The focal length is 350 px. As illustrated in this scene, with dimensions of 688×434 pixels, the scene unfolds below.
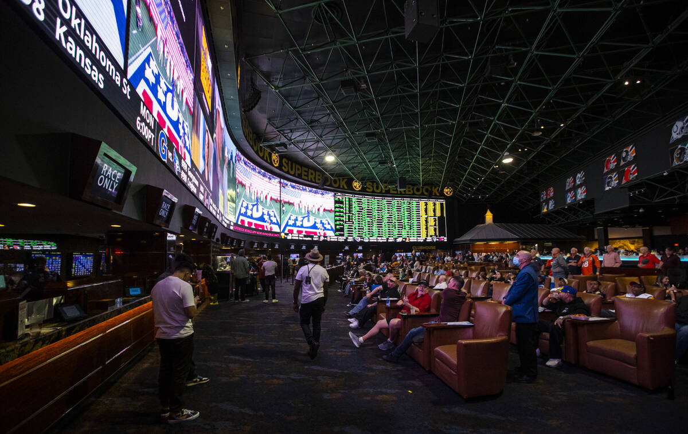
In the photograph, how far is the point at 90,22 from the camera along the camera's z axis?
8.86ft

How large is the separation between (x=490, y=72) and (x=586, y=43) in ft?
7.67

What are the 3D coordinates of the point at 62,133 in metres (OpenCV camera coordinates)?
(-1.94, -0.58, 2.41)

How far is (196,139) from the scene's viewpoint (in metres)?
7.22

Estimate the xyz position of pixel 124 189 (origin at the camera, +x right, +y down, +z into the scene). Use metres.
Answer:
(-2.11, -0.26, 3.36)

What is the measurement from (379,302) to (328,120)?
1119cm

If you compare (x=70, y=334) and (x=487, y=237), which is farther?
(x=487, y=237)

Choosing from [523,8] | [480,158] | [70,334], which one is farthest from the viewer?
[480,158]

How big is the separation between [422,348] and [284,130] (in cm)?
1355

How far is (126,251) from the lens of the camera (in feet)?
19.8

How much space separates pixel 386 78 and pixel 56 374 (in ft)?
40.2

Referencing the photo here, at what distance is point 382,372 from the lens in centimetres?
413

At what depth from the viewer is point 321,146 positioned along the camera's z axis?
1912 cm

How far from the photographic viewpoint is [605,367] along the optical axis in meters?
3.81

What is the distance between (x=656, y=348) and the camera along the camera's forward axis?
3342 mm

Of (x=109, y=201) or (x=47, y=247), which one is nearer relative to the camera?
(x=109, y=201)

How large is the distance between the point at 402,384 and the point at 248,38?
9945 mm

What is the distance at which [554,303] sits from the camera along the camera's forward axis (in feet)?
16.0

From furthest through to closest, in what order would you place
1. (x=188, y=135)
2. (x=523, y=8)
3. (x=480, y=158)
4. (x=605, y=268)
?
(x=480, y=158) > (x=605, y=268) > (x=523, y=8) > (x=188, y=135)

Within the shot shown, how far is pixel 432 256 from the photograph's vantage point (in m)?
24.5

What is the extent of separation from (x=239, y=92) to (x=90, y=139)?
934 cm

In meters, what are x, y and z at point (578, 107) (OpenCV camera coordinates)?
(8.73, -4.09, 13.01)

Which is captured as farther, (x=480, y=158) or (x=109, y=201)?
(x=480, y=158)
